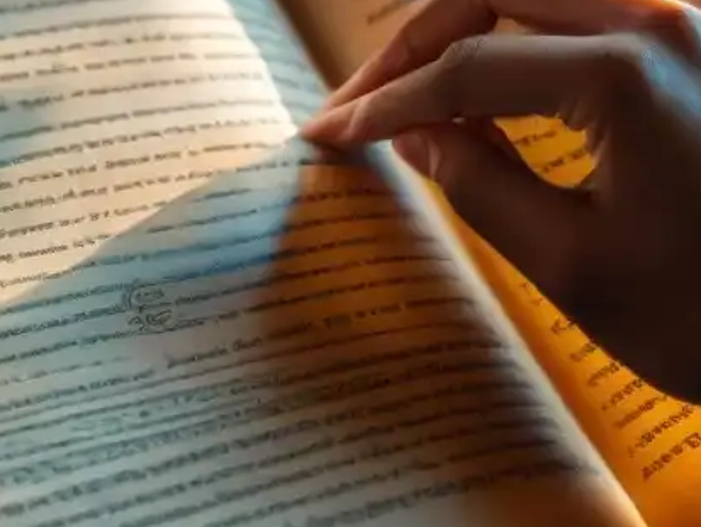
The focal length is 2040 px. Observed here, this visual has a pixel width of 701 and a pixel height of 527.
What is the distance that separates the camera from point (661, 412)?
0.59m

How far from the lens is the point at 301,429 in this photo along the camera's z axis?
54 cm

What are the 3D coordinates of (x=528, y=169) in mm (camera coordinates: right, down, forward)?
(51, -27, 584)

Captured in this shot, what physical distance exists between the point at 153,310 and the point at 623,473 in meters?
0.14

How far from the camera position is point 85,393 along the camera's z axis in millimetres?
531

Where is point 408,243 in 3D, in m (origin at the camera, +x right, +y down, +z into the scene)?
(0.02, -0.01, 0.61)

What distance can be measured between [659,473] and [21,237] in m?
0.19

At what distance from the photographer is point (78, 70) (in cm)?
62

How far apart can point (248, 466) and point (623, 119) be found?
14cm

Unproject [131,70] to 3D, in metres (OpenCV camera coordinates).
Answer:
(-0.07, -0.06, 0.62)

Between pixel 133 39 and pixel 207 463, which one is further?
pixel 133 39

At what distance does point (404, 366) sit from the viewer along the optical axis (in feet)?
1.87

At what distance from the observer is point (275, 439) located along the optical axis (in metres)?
0.53

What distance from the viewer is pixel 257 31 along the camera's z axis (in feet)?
2.16

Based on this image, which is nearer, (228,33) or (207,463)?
(207,463)

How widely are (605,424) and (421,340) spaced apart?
6 centimetres

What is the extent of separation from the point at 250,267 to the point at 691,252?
125 millimetres

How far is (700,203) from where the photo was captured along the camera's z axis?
0.54m

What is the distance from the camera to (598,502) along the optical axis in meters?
0.55

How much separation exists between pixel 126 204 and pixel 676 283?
6.2 inches
